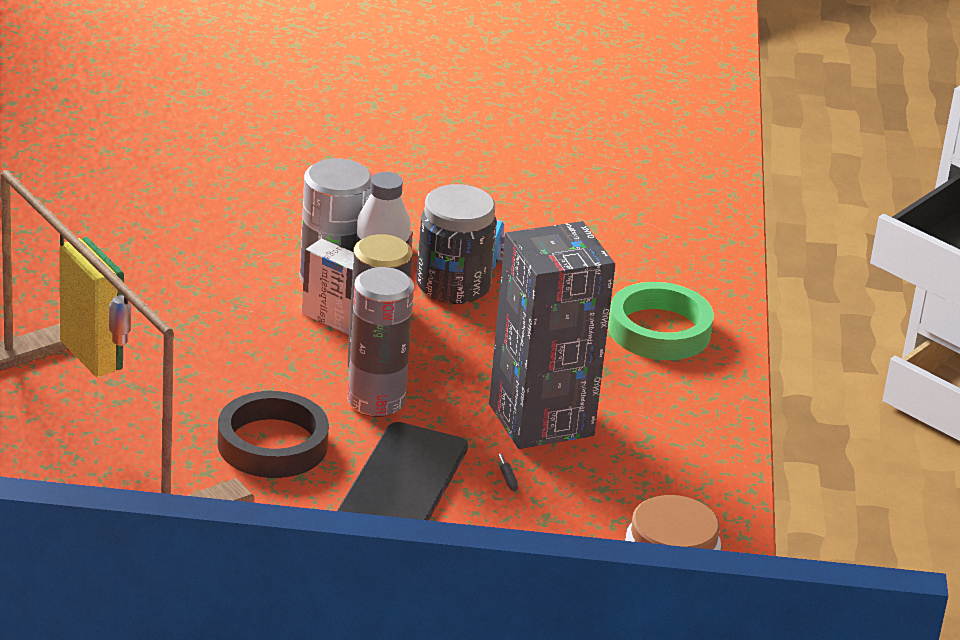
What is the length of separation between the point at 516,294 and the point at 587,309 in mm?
64

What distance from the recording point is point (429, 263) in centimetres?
269.7

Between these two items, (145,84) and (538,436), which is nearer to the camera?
(538,436)

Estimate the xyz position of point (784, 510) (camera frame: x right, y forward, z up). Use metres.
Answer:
(0.433, 3.989, -0.271)

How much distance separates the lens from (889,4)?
17.484ft

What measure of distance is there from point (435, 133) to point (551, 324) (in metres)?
0.57

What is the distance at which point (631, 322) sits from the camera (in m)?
2.67

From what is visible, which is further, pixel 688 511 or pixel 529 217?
pixel 529 217

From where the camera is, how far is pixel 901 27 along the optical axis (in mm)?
5254

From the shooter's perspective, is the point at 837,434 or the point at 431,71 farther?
the point at 837,434

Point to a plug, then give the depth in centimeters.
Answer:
[508,474], 248.2 centimeters

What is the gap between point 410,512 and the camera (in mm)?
2428

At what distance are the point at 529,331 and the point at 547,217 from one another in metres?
0.42

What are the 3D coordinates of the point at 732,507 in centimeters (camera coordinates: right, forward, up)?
(22.4, 248.2, -16.6)

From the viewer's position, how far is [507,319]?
8.219ft

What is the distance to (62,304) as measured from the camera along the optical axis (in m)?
2.44

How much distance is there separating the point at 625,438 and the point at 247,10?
874mm

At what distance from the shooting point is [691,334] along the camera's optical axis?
2.66 meters
